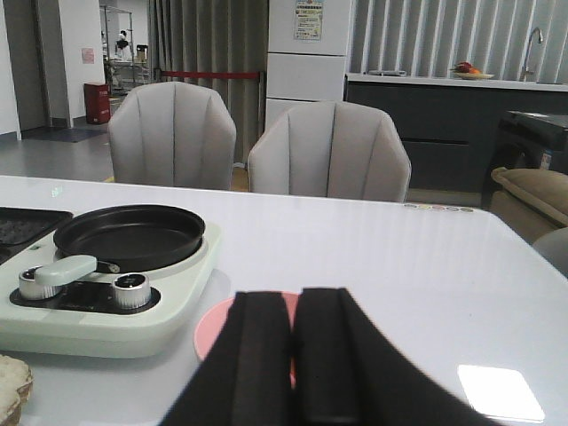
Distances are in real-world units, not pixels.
What's the distance between the spot at pixel (543,157) and the spot at pixel (297,363)? Reply in plain English.
My estimate is 73.3 inches.
How far is the spot at pixel (436,390) to the spot at pixel (181,385)? Reply in plain English.
Around 13.8 inches.
Roughly how much farther back than the spot at pixel (211,385) is the spot at pixel (350,159)? Reply in plain English.
Depth difference is 49.0 inches.
